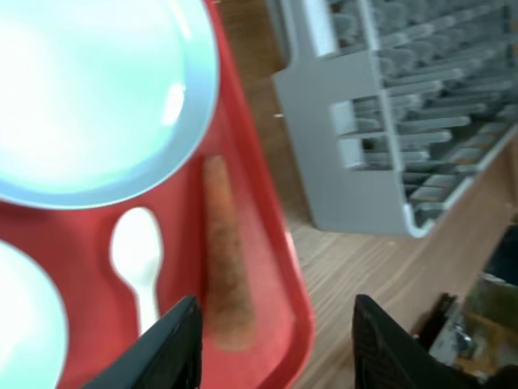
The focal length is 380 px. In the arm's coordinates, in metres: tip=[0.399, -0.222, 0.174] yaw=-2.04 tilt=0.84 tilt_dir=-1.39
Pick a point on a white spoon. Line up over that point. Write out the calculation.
White spoon: at (135, 254)
Going straight down, the gripper lands at: (82, 235)
Gap right in the image ≈ 0.030 m
Gap up in the image ≈ -0.014 m
Image right, in the arm's axes = (cos(yaw), sin(yaw)) = (cos(-2.04), sin(-2.04)) = (-0.452, -0.892)
Image up, in the arm's axes = (-sin(yaw), cos(yaw)) = (0.892, -0.452)
Move = gap right × image right + gap up × image up = 0.030 × (-0.452, -0.892) + (-0.014) × (0.892, -0.452) = (-0.026, -0.020) m
Goal = tip + move = (0.399, -0.222) + (-0.026, -0.020) = (0.373, -0.242) m
Length of the move = √((-0.026)² + (-0.020)²) = 0.033 m
Lined up before the move (within 0.02 m)? 0.033 ≥ 0.02, so no
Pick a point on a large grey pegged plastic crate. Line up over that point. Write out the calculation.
Large grey pegged plastic crate: at (411, 84)
Going straight down, the gripper lands at: (82, 235)
Gap right in the image ≈ 0.332 m
Gap up in the image ≈ 0.146 m
Image right, in the arm's axes = (cos(yaw), sin(yaw)) = (cos(-2.04), sin(-2.04)) = (-0.452, -0.892)
Image up, in the arm's axes = (-sin(yaw), cos(yaw)) = (0.892, -0.452)
Move = gap right × image right + gap up × image up = 0.332 × (-0.452, -0.892) + 0.146 × (0.892, -0.452) = (-0.020, -0.362) m
Goal = tip + move = (0.399, -0.222) + (-0.020, -0.362) = (0.379, -0.584) m
Length of the move = √((-0.020)² + (-0.362)²) = 0.363 m
Lined up before the move (within 0.02 m)? 0.363 ≥ 0.02, so no
